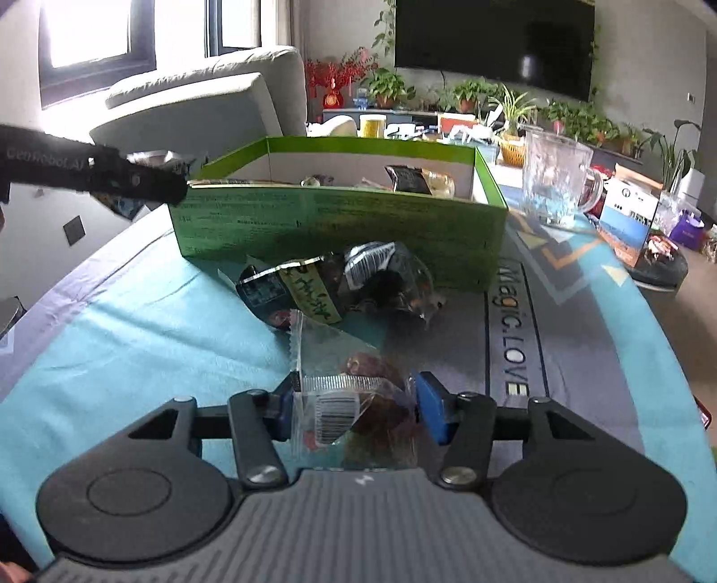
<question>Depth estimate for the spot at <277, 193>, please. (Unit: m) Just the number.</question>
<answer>0.224</answer>
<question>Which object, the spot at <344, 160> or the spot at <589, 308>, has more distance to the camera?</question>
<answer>spot at <344, 160></answer>
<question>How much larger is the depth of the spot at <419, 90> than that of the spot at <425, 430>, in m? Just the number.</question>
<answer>2.080</answer>
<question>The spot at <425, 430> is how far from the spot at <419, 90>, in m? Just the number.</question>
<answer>2.699</answer>
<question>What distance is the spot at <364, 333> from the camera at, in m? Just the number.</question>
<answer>0.203</answer>
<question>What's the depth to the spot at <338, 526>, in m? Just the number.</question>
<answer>0.043</answer>
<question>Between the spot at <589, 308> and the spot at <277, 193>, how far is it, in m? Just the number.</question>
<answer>0.255</answer>
